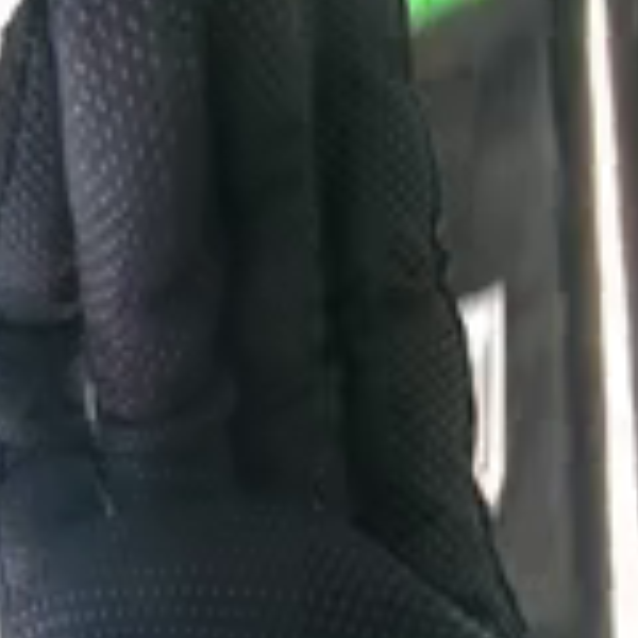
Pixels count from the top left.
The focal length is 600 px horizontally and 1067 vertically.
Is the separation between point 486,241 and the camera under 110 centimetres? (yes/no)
No.
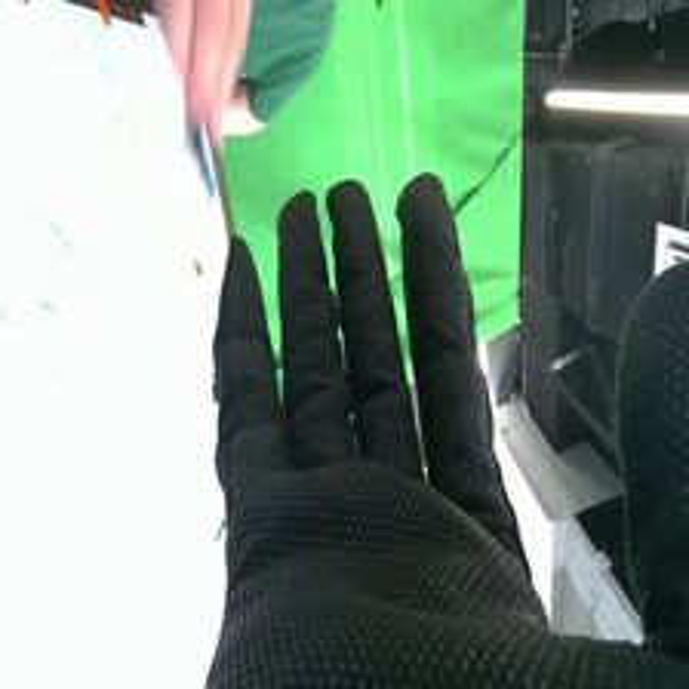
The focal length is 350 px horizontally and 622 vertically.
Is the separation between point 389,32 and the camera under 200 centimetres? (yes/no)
Yes.
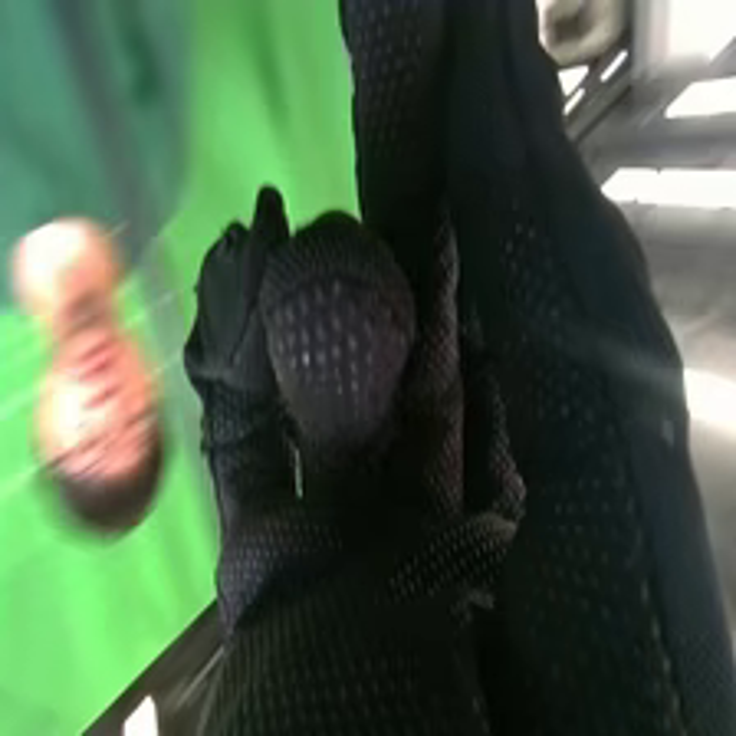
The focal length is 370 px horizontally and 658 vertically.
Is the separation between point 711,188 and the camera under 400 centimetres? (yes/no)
Yes.
